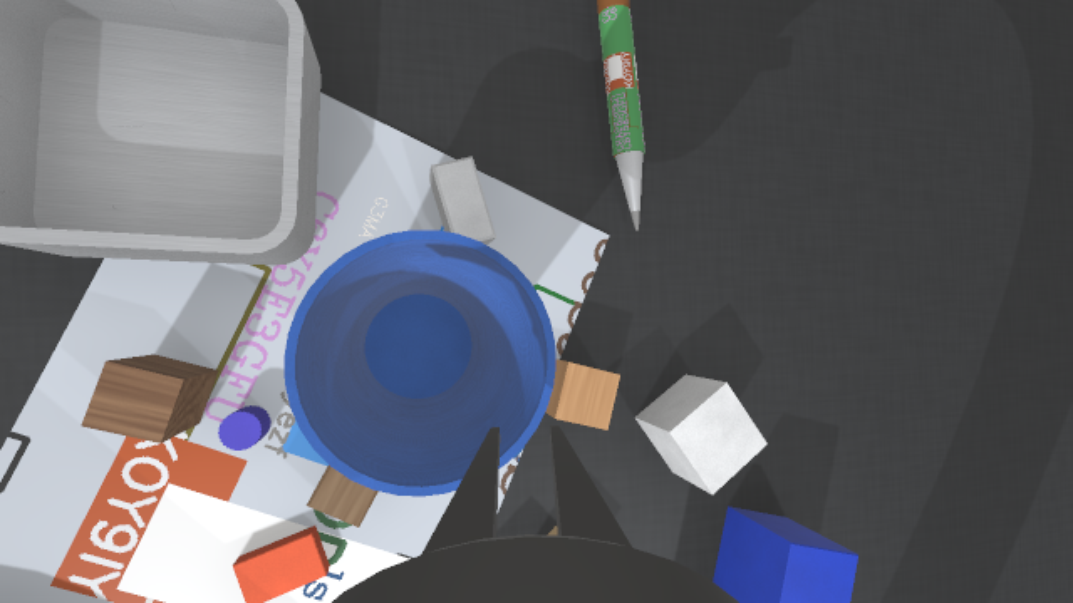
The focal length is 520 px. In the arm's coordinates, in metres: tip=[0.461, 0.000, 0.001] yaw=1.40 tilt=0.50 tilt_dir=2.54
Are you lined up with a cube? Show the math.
Cube: pixel (582, 394)
Going straight down, the gripper lands at: (488, 398)
Error right in the picture: about 0.053 m
Error up in the picture: about -0.005 m
Picture right, in the arm's axes = (cos(yaw), sin(yaw)) = (cos(1.40), sin(1.40)) = (0.170, 0.985)
Picture up, in the arm's axes = (-sin(yaw), cos(yaw)) = (-0.985, 0.170)
Move = error right * picture right + error up * picture up = 0.053 * (0.170, 0.985) + (-0.005) * (-0.985, 0.170) = (0.014, 0.051) m
Goal = tip + move = (0.461, 0.000) + (0.014, 0.051) = (0.475, 0.051) m
Length of the move = sqrt(0.014^2 + 0.051^2) = 0.053 m
Lined up (within 0.02 m)? 0.053 >= 0.02, so no
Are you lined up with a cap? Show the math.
Cap: pixel (243, 427)
Going straight down, the gripper lands at: (488, 398)
Error right in the picture: about -0.104 m
Error up in the picture: about -0.013 m
Picture right, in the arm's axes = (cos(yaw), sin(yaw)) = (cos(1.40), sin(1.40)) = (0.170, 0.985)
Picture up, in the arm's axes = (-sin(yaw), cos(yaw)) = (-0.985, 0.170)
Move = error right * picture right + error up * picture up = -0.104 * (0.170, 0.985) + (-0.013) * (-0.985, 0.170) = (-0.005, -0.105) m
Goal = tip + move = (0.461, 0.000) + (-0.005, -0.105) = (0.456, -0.105) m
Length of the move = sqrt((-0.005)^2 + (-0.105)^2) = 0.105 m
Lined up (within 0.02 m)? 0.105 >= 0.02, so no
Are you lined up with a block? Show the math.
Block: pixel (461, 200)
Going straight down, the gripper lands at: (488, 398)
Error right in the picture: about -0.006 m
Error up in the picture: about 0.091 m
Picture right, in the arm's axes = (cos(yaw), sin(yaw)) = (cos(1.40), sin(1.40)) = (0.170, 0.985)
Picture up, in the arm's axes = (-sin(yaw), cos(yaw)) = (-0.985, 0.170)
Move = error right * picture right + error up * picture up = -0.006 * (0.170, 0.985) + 0.091 * (-0.985, 0.170) = (-0.091, 0.010) m
Goal = tip + move = (0.461, 0.000) + (-0.091, 0.010) = (0.370, 0.010) m
Length of the move = sqrt((-0.091)^2 + 0.010^2) = 0.092 m
Lined up (within 0.02 m)? 0.092 >= 0.02, so no
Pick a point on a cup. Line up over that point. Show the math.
Cup: pixel (418, 360)
Going straight down, the gripper lands at: (488, 398)
Error right in the picture: about -0.028 m
Error up in the picture: about 0.013 m
Picture right, in the arm's axes = (cos(yaw), sin(yaw)) = (cos(1.40), sin(1.40)) = (0.170, 0.985)
Picture up, in the arm's axes = (-sin(yaw), cos(yaw)) = (-0.985, 0.170)
Move = error right * picture right + error up * picture up = -0.028 * (0.170, 0.985) + 0.013 * (-0.985, 0.170) = (-0.018, -0.025) m
Goal = tip + move = (0.461, 0.000) + (-0.018, -0.025) = (0.443, -0.025) m
Length of the move = sqrt((-0.018)^2 + (-0.025)^2) = 0.031 m
Lined up to begin with (within 0.02 m)? 0.031 >= 0.02, so no
